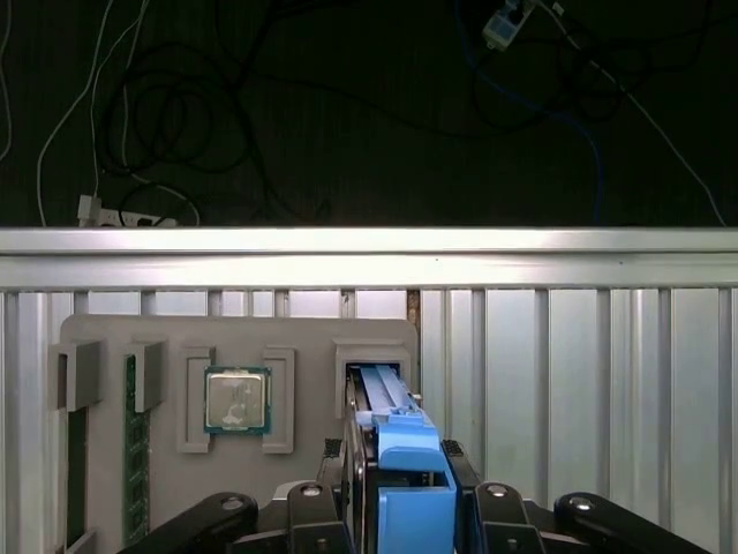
Which one is closer to the lens, the disk at x=396, y=438 or the grey fixture at x=313, y=335, in this image?
=> the disk
Which one is closer to the lens, the spot at pixel x=397, y=186 or the spot at pixel x=605, y=522, in this image?
=> the spot at pixel x=605, y=522
Which one is closer to the lens, the spot at pixel x=47, y=417 or the spot at pixel x=212, y=534, in this image?
=> the spot at pixel x=212, y=534
Which one is closer to the lens, the spot at pixel x=238, y=132 or the spot at pixel x=77, y=536, in this image?
=> the spot at pixel x=77, y=536
Let me know whether the spot at pixel x=276, y=20 is farther from the camera than 200 cm. Write 1 for yes and 0 for no.
=> 0
